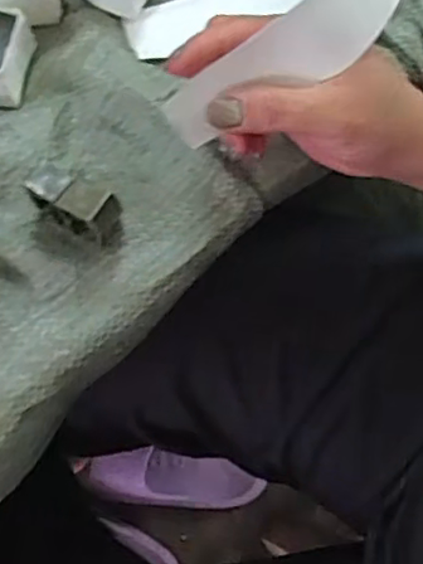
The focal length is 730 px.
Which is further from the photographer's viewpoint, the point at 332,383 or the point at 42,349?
the point at 332,383

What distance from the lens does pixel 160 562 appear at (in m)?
0.98

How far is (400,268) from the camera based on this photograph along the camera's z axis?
0.46m

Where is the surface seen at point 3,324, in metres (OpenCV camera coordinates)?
(-0.104, 0.020, 0.373)

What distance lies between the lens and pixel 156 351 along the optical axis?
0.45m

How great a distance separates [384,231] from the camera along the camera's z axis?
0.49 m

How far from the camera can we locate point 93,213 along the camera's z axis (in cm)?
34.6

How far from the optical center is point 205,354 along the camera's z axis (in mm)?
456

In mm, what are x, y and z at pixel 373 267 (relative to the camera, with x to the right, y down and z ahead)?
(102, -10, 453)

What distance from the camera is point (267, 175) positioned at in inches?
15.39

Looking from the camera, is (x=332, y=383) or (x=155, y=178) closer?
(x=155, y=178)

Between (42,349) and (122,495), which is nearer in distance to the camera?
(42,349)

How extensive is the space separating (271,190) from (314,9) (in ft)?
0.35

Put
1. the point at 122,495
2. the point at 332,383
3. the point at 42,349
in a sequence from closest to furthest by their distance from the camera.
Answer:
1. the point at 42,349
2. the point at 332,383
3. the point at 122,495

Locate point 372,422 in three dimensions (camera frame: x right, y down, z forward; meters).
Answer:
(0.100, 0.086, 0.455)

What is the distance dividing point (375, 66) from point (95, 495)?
79.7 cm

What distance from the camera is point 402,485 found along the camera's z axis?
0.44 meters

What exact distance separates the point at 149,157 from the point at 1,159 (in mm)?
76

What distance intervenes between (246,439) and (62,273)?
7.36 inches

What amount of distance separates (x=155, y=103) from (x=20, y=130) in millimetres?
73

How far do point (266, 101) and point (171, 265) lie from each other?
0.335ft

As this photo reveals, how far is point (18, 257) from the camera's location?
37.5cm

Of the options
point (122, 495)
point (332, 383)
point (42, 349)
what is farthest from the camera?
point (122, 495)
